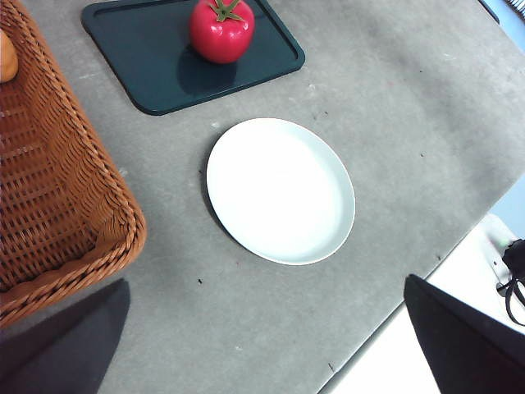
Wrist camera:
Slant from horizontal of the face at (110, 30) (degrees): 3
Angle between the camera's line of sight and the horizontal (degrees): 57
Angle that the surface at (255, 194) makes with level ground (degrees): 1
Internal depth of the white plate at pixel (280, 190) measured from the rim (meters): 0.013
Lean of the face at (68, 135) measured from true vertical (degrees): 23
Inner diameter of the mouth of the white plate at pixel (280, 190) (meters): 0.176
